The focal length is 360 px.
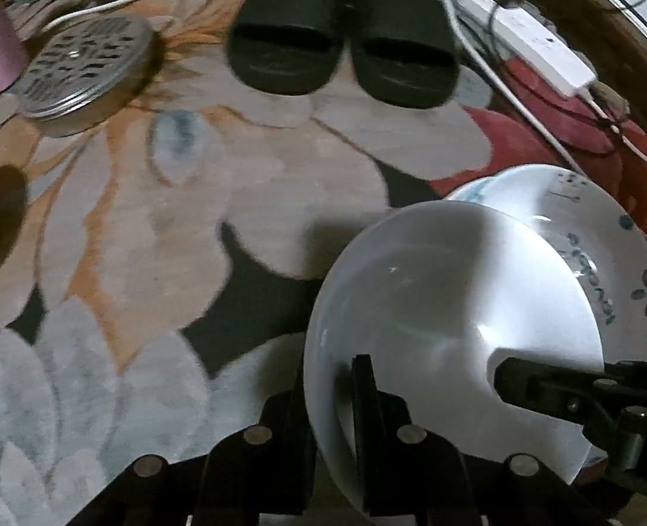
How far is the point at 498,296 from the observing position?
132 mm

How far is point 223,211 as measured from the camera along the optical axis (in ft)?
0.750

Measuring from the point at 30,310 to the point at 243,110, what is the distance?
21.7cm

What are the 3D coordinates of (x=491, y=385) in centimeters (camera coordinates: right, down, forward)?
(6.8, 5.0, 13.1)

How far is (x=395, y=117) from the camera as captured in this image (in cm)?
27.0

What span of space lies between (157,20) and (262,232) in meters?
0.284

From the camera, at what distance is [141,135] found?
243mm

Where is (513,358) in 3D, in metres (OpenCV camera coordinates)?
(0.073, 0.037, 0.123)

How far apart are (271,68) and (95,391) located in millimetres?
255

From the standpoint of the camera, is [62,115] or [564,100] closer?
[62,115]

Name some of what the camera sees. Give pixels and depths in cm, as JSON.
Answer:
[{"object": "metal perforated lid", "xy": [83, 64], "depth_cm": 22.1}, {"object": "flowered rug", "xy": [254, 164], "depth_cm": 24.2}, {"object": "white power strip", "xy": [537, 40], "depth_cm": 31.0}, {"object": "plain white plate", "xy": [452, 294], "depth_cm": 13.7}]

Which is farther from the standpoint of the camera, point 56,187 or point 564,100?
point 564,100

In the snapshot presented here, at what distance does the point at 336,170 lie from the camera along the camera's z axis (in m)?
0.247

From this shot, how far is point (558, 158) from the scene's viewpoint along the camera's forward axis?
280 millimetres

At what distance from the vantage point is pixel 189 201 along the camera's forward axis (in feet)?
0.750

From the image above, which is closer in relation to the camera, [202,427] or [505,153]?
[202,427]

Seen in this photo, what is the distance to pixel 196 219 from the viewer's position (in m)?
0.225

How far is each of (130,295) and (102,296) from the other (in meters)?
0.022
